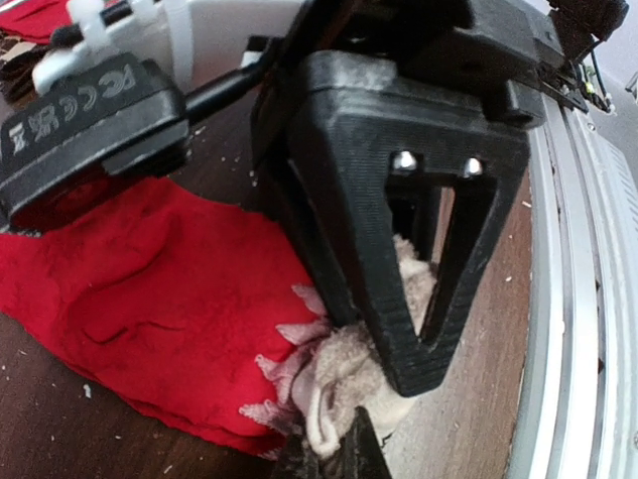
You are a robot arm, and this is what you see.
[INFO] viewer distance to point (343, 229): 7.1 cm
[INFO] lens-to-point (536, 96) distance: 6.8 cm
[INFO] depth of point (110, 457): 8.1 cm
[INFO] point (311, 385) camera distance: 8.0 cm
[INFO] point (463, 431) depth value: 10.4 cm
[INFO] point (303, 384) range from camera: 8.3 cm
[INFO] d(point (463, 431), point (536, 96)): 11.3 cm
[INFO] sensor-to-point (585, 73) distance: 31.3 cm
